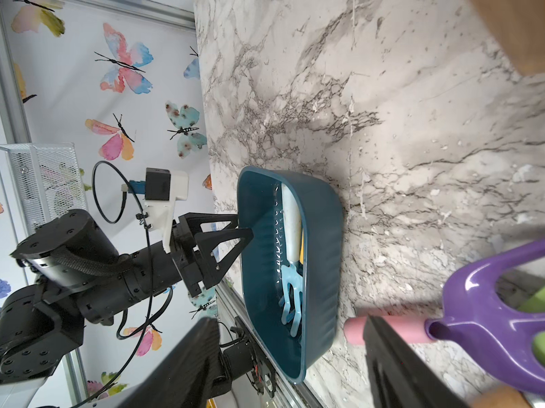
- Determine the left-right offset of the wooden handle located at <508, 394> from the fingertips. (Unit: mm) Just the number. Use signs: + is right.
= 140
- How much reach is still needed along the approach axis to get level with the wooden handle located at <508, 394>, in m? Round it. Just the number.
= 0.02
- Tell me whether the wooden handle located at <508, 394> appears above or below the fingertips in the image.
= below
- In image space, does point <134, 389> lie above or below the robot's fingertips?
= below
